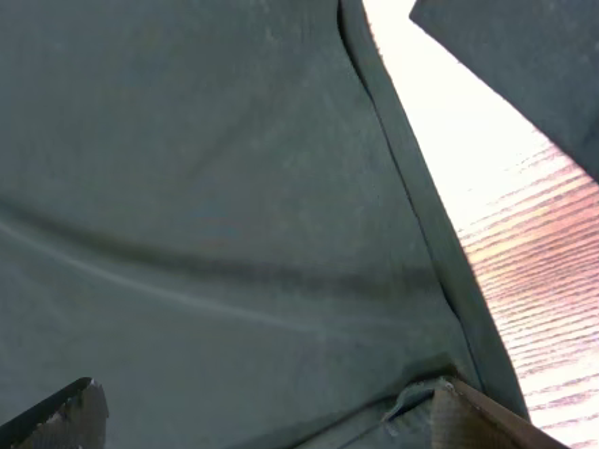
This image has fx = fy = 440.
Question: Judging by the picture, is the black cloth at pixel (590, 61) right of the gripper or left of it?
A: right
B: left
Answer: A

Question: Suppose the black cloth at pixel (590, 61) doesn't move. Would the black garment at pixel (167, 235) have to travel farther from the camera or closer to the camera to reach it?
A: farther
B: closer
Answer: B

Question: From the viewpoint of the camera, is the black garment at pixel (167, 235) to the right or left of the black cloth at pixel (590, 61)?
A: right
B: left
Answer: B

Question: Which direction on screen, down or up, brings the black cloth at pixel (590, 61) to the black garment at pixel (167, 235)?
A: down
B: up
Answer: A

